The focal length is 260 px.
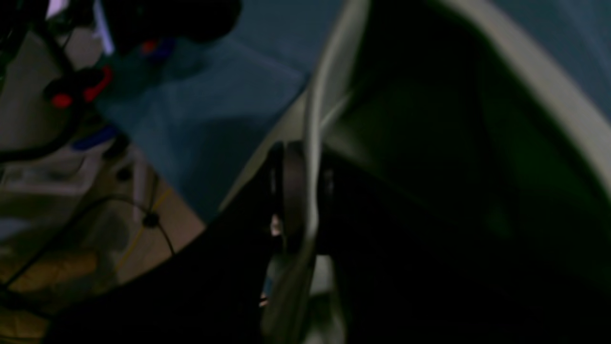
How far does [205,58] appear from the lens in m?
0.307

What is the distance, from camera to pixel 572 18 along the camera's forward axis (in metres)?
0.160

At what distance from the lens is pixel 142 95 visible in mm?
346

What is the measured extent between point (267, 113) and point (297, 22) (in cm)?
9.6

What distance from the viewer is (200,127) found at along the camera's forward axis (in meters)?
0.289

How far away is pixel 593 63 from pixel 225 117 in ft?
0.932

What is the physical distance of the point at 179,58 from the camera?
1.081 ft

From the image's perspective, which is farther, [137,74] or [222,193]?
[137,74]

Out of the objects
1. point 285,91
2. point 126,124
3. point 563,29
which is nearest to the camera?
point 563,29

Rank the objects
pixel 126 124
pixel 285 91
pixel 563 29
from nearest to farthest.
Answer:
pixel 563 29 → pixel 285 91 → pixel 126 124

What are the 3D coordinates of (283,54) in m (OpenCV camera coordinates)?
(-0.023, -0.116, 0.257)

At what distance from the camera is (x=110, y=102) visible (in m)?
0.374

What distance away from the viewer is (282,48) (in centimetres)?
25.9

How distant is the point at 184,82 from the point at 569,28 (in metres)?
0.347

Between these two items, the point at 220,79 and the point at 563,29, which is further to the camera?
the point at 220,79

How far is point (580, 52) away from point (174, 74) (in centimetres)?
37.6

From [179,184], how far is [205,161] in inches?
1.62

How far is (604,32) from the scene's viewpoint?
15.2 centimetres

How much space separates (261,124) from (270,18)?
116 mm

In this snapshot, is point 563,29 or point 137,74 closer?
point 563,29

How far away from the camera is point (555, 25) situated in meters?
0.163

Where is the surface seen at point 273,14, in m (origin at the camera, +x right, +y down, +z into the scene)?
(-0.034, -0.165, 0.272)

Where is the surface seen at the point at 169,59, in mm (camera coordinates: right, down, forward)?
(-177, -146, 338)
